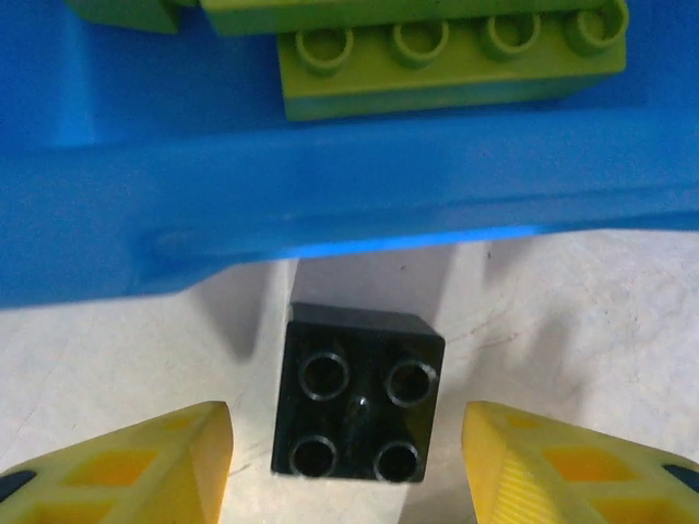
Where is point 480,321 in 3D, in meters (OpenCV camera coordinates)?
(0.034, 0.014, 0.105)

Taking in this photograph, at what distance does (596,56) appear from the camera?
0.077 m

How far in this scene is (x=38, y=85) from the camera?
0.087 meters

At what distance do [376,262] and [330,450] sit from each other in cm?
4.2

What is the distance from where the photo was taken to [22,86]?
8.7 centimetres

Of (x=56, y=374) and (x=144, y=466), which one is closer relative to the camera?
(x=144, y=466)

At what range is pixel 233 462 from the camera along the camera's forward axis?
10.3 cm

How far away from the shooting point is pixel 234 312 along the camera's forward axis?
0.324ft

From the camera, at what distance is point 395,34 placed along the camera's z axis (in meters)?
0.070

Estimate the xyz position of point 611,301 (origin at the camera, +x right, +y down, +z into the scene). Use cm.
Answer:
(6.8, 1.0, 10.8)

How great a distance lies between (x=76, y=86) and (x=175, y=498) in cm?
8.2

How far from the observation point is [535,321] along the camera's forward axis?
0.350 feet

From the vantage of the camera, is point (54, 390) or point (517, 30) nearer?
point (517, 30)

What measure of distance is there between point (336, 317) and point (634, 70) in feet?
0.293

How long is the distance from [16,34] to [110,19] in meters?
0.021

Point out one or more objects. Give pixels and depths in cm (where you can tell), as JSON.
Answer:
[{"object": "black brick", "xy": [358, 393], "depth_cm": 8.2}, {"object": "table", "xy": [568, 317], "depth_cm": 10.8}, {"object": "blue tray", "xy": [328, 209]}]

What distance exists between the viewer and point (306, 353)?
80 millimetres
